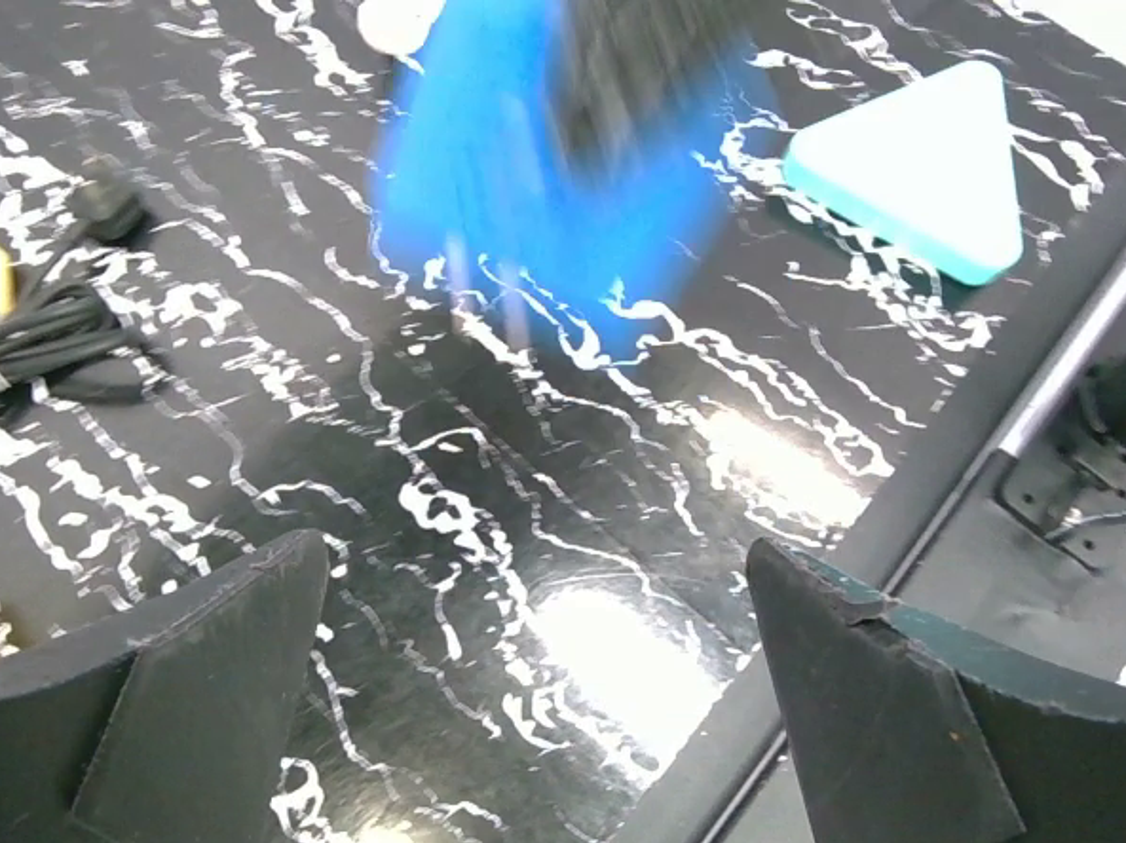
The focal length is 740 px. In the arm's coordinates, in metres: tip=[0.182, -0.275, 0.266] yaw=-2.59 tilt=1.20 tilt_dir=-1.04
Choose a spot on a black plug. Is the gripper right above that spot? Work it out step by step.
Black plug: at (109, 200)
Going straight down, the gripper lands at: (517, 657)
Gap right in the image ≈ -0.249 m
Gap up in the image ≈ 0.256 m
Image right, in the arm's axes = (cos(yaw), sin(yaw)) = (cos(-2.59), sin(-2.59)) = (-0.852, -0.524)
Image up, in the arm's axes = (-sin(yaw), cos(yaw)) = (0.524, -0.852)
Move = gap right * image right + gap up * image up = -0.249 * (-0.852, -0.524) + 0.256 * (0.524, -0.852) = (0.346, -0.088) m
New position = tip + move = (0.182, -0.275) + (0.346, -0.088) = (0.528, -0.363) m
Length of the move = sqrt(0.346^2 + (-0.088)^2) = 0.357 m
Lined up (within 0.02 m)? 0.357 >= 0.02, so no
